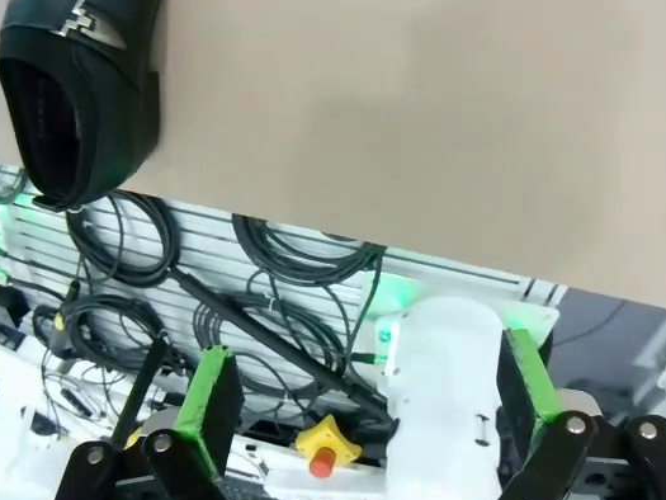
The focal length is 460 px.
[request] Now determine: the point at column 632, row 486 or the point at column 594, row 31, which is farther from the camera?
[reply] point at column 594, row 31
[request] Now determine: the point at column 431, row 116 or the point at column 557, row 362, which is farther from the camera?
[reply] point at column 557, row 362
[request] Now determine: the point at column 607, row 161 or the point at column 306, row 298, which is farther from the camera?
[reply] point at column 306, row 298
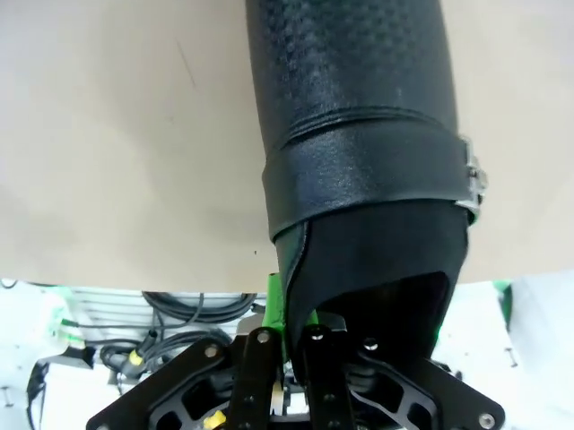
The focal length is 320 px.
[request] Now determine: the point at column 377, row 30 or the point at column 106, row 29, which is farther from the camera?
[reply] point at column 106, row 29
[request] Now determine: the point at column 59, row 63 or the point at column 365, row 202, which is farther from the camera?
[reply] point at column 59, row 63
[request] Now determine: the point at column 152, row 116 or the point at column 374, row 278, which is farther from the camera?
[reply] point at column 152, row 116
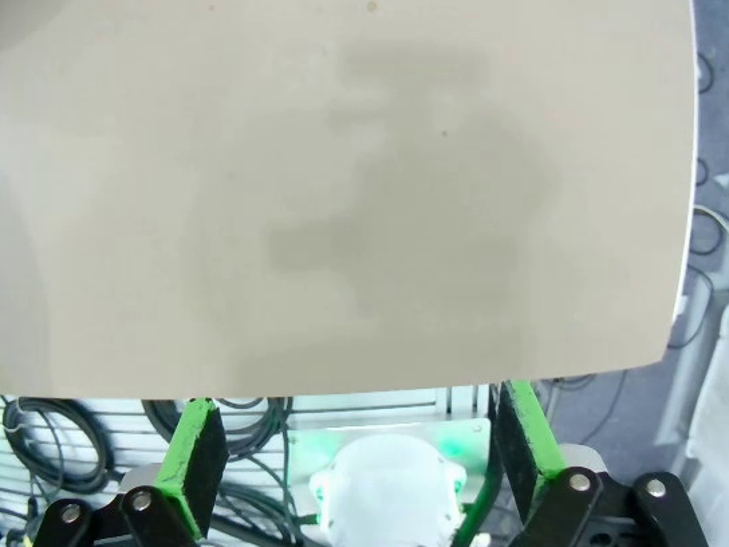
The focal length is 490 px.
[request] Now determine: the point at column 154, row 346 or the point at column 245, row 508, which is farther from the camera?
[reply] point at column 245, row 508
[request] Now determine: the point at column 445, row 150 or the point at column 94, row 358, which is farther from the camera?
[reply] point at column 94, row 358
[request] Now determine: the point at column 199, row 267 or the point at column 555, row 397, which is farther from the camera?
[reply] point at column 555, row 397
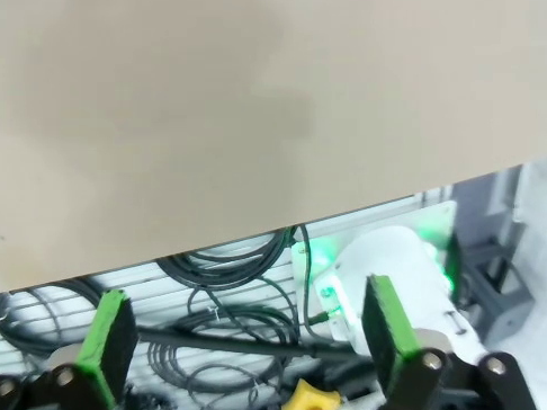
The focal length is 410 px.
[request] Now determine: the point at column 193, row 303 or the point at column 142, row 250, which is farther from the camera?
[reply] point at column 193, row 303
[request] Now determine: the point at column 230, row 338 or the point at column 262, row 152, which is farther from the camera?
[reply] point at column 230, row 338
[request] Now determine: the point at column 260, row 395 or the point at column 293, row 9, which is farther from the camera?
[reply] point at column 260, row 395
